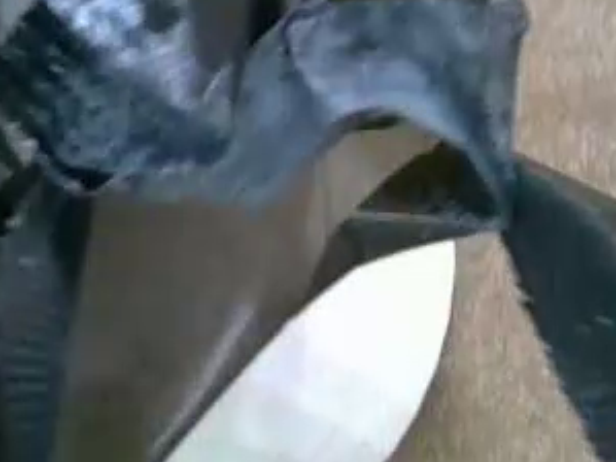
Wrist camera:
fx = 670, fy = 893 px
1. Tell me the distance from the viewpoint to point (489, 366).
The camera is 0.330 m from point (489, 366).
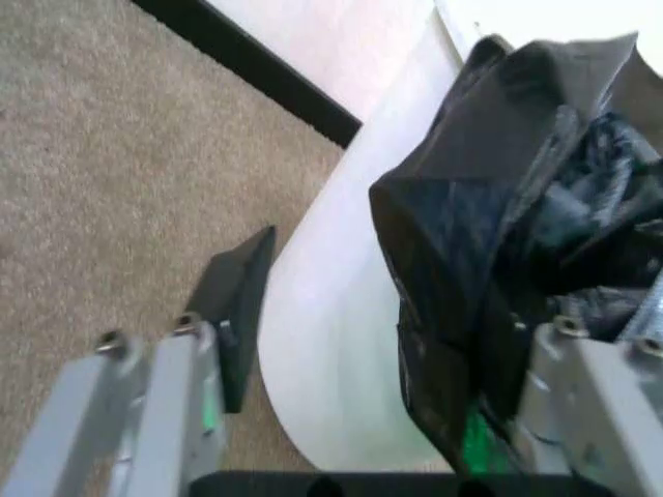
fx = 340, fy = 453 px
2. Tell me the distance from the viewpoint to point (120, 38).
The camera is 0.388 m from point (120, 38).
